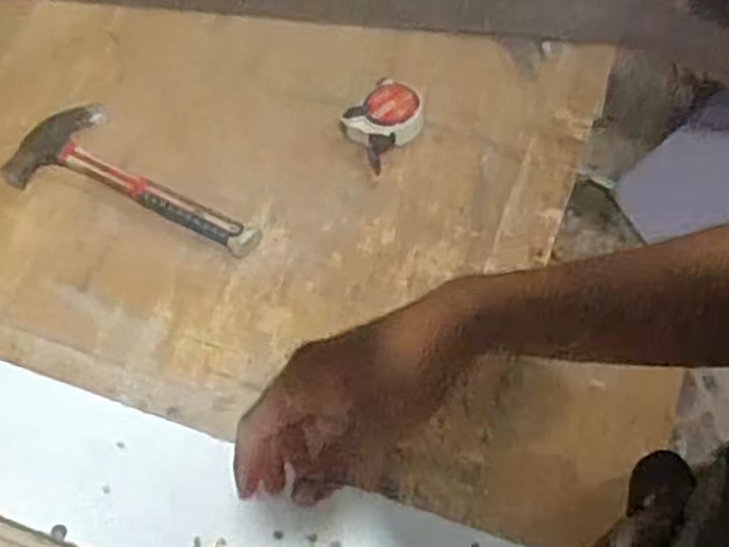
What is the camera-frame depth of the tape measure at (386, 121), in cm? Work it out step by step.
Edge pixels: (356, 144), (418, 92)
Physical size parallel to the image plane ≈ 8.3 cm
Size in pixels = √((418 - 356)² + (144 - 92)²) = 81 px
Focal length ≈ 830 px
Depth = focal length × physical size / size in pixels = 830 × 8.3 / 81 = 85.0 cm
